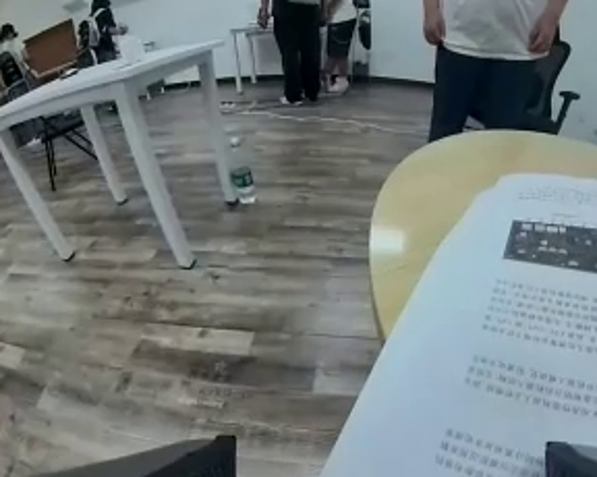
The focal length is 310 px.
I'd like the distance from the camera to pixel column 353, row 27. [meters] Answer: 2.94 m.
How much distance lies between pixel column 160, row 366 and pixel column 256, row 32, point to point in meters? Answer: 3.59 m.
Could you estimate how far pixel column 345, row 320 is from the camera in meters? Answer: 1.03 m.
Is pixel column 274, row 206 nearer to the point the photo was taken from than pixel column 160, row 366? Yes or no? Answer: No.
